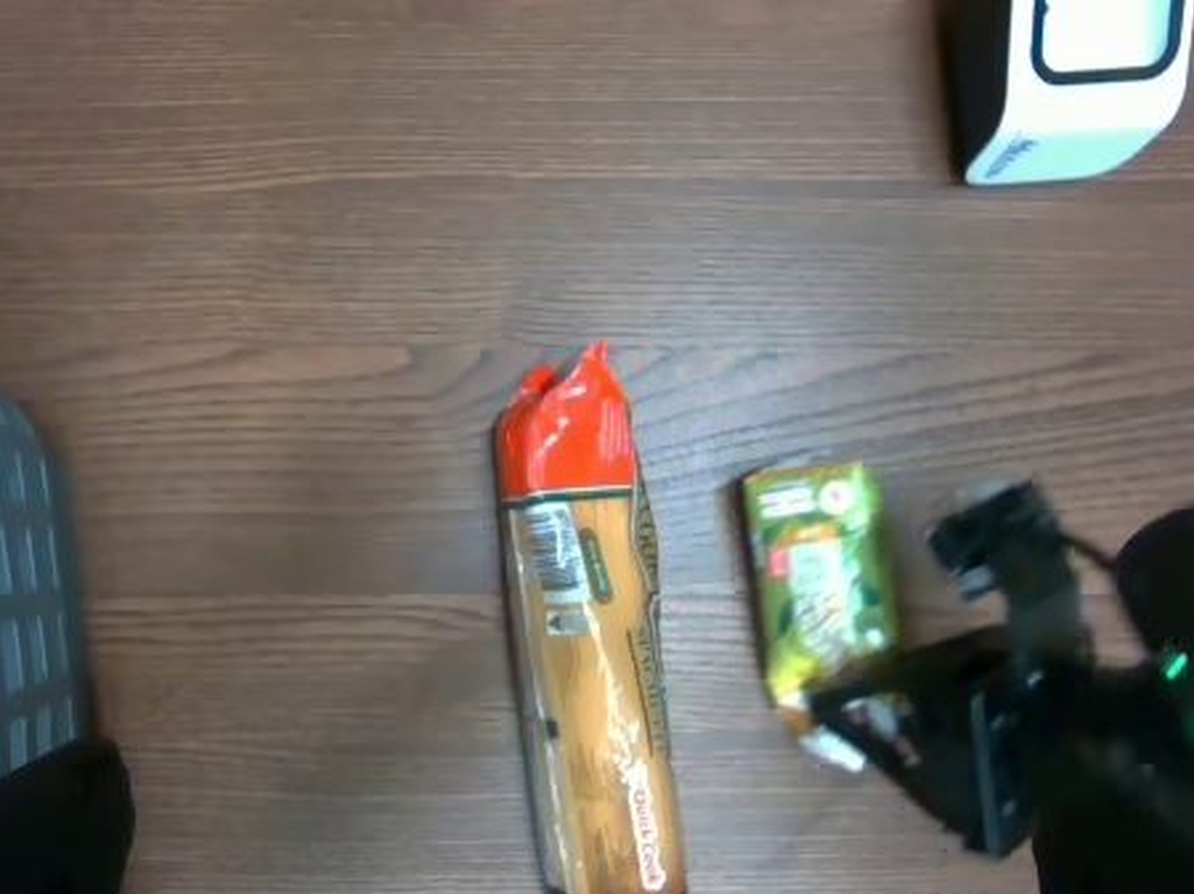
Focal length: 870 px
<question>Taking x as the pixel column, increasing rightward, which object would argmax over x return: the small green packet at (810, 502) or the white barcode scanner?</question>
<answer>the white barcode scanner</answer>
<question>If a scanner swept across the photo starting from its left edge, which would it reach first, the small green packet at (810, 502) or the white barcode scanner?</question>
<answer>the small green packet</answer>
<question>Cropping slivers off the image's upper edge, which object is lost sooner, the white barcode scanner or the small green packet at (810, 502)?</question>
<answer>the white barcode scanner</answer>
